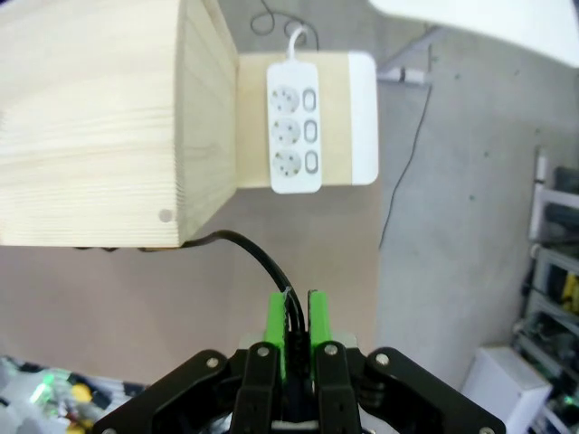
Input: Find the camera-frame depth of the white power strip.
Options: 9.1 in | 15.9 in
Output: 15.9 in
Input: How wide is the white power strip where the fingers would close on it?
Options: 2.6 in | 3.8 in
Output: 2.6 in
